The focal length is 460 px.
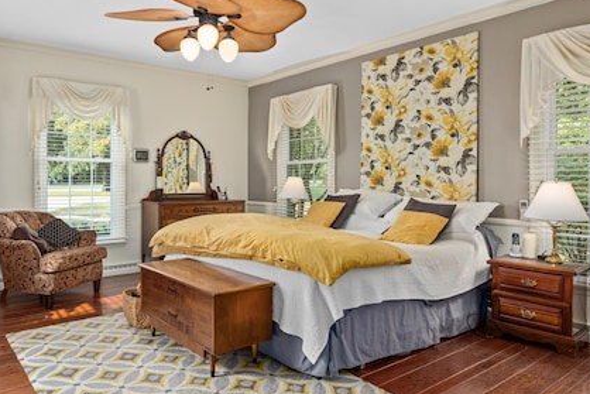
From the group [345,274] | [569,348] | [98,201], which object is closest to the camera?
[345,274]

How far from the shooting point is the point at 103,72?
544 centimetres

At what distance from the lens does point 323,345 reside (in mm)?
2770

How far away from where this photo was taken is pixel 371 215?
4.70 meters

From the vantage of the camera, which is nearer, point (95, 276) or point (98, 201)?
point (95, 276)

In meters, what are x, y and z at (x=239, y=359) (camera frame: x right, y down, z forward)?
(-0.38, 1.08, 3.07)

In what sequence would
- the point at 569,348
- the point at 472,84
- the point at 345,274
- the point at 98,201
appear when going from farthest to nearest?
the point at 98,201 > the point at 472,84 > the point at 569,348 > the point at 345,274

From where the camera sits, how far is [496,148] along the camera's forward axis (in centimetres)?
424

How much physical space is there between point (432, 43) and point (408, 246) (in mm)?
2167

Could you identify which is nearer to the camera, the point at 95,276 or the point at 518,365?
the point at 518,365

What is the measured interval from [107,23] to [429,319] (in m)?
3.83

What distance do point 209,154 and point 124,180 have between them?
132cm

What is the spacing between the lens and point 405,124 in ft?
16.0

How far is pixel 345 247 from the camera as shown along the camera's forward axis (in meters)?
2.96

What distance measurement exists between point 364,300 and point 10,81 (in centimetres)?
442

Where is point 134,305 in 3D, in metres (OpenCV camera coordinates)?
(-1.28, 0.86, 3.57)

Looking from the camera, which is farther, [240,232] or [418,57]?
[418,57]

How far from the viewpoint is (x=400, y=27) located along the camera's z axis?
15.1 ft

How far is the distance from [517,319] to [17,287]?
432 centimetres

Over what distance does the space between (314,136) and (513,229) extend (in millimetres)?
2699

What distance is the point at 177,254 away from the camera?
3805 millimetres

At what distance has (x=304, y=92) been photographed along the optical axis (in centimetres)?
593

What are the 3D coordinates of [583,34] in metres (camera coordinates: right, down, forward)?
(2.14, -1.22, 3.66)
